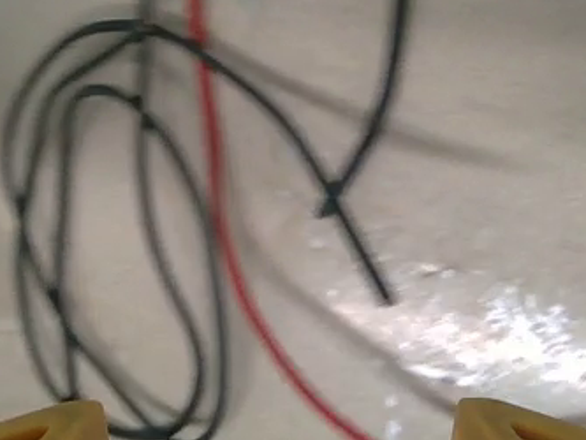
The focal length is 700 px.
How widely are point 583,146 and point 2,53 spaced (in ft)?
0.59

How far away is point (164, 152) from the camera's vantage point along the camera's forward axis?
0.20m

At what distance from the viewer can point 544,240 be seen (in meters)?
0.14

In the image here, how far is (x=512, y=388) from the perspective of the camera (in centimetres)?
15.9

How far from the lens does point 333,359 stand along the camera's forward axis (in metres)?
0.18

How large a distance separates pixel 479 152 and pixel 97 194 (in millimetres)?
123

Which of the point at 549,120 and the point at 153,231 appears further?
the point at 153,231

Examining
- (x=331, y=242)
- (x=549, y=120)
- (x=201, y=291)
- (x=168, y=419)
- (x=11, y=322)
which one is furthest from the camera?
(x=11, y=322)

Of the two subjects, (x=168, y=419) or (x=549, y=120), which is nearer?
(x=549, y=120)

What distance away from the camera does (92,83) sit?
0.669 feet

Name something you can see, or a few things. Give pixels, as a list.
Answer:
- red cable (215, 169)

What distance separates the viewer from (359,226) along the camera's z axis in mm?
168

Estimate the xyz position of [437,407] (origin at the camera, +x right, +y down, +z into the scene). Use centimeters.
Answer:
(3.5, 4.5, 17.1)

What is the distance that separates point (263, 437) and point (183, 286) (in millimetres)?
50

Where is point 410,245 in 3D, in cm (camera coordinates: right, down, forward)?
(2.7, 0.6, 16.2)

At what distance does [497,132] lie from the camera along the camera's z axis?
14.4 cm

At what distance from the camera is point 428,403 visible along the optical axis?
17.2 cm

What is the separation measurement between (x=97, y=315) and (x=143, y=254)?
0.04 meters
